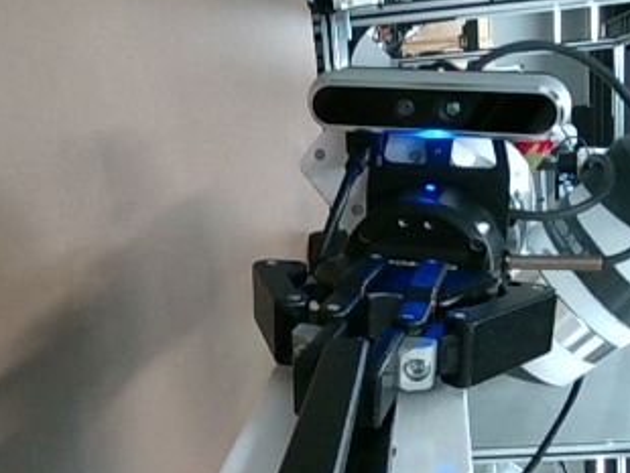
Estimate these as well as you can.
From the camera, how far is point (7, 236)?
(A) 21.4 centimetres (B) 12.5 centimetres (C) 36.6 centimetres (D) 7.3 centimetres
C
Can you see whether point (291, 411) or point (169, 43) is farther from the camera?
(A) point (291, 411) (B) point (169, 43)
B
At what distance from the camera does point (122, 104) appear?
(A) 26.0 centimetres (B) 52.1 centimetres (C) 104.4 centimetres (D) 13.0 centimetres
B
Tell me the distance between point (291, 411) and point (7, 236).
(A) 17.5 centimetres (B) 26.6 centimetres (C) 7.6 centimetres (D) 11.5 centimetres
A
Length of the straight line joining point (478, 273) and point (442, 311)?
(A) 1.2 centimetres (B) 2.6 centimetres
B
